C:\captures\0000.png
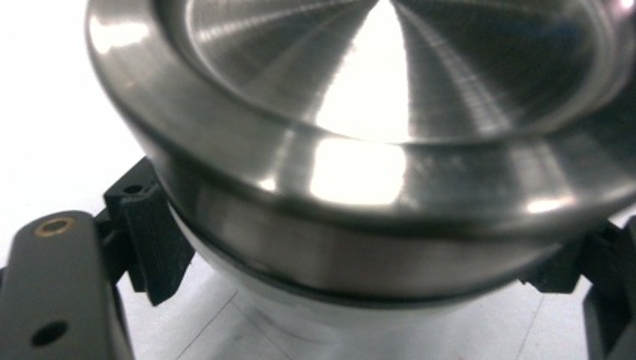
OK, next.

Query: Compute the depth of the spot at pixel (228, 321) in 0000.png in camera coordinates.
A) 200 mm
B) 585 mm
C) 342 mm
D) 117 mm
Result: D
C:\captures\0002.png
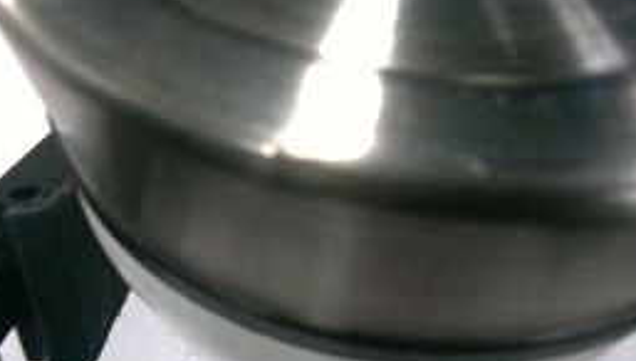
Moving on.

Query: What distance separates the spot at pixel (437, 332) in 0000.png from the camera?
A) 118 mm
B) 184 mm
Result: A
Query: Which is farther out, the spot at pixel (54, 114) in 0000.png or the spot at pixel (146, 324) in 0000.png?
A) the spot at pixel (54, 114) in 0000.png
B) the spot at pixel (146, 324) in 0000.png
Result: A
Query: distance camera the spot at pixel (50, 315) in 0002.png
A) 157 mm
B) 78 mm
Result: B
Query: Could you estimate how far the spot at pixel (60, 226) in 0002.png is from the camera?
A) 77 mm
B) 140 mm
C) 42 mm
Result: A
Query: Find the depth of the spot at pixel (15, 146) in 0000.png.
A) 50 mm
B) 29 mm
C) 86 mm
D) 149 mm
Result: D
